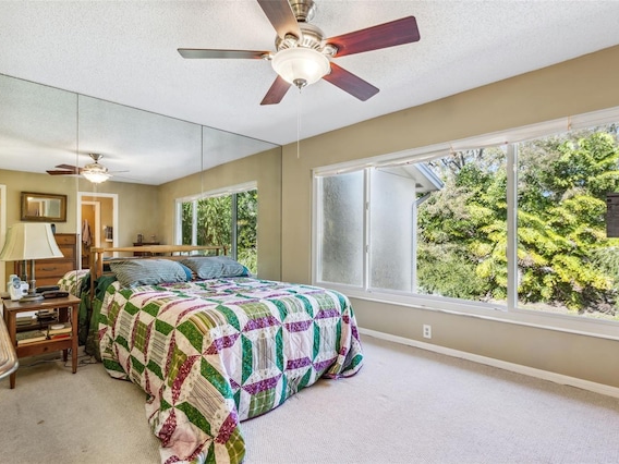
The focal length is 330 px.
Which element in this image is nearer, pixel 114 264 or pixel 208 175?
pixel 114 264

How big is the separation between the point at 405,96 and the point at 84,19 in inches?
100

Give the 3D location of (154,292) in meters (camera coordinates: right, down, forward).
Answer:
(-1.21, 0.47, 2.65)

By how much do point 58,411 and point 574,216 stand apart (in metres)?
3.89

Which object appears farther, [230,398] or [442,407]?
[442,407]

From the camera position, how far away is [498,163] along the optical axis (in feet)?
9.65

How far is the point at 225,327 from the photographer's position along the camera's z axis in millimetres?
1968

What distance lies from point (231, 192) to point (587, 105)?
12.2 feet

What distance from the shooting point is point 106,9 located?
6.63 feet

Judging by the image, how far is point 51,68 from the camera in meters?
2.73

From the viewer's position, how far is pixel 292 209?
476 cm

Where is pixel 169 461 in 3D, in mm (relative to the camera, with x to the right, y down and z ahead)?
(-680, 1118, 1650)

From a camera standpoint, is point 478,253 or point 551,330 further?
point 478,253

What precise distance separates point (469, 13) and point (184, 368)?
2.66m

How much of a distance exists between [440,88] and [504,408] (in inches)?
103

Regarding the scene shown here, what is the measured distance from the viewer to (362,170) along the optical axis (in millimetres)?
4026

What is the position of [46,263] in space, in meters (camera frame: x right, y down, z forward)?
(-2.40, 0.28, 3.15)

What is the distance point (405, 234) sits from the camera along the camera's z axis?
369 cm

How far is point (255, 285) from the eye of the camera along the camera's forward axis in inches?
119

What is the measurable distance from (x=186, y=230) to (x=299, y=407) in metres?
2.49

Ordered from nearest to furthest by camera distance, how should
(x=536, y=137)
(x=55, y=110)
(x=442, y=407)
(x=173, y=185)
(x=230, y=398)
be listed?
(x=230, y=398), (x=442, y=407), (x=536, y=137), (x=55, y=110), (x=173, y=185)

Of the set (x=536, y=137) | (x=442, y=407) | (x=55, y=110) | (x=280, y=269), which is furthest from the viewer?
(x=280, y=269)

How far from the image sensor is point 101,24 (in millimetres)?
2167
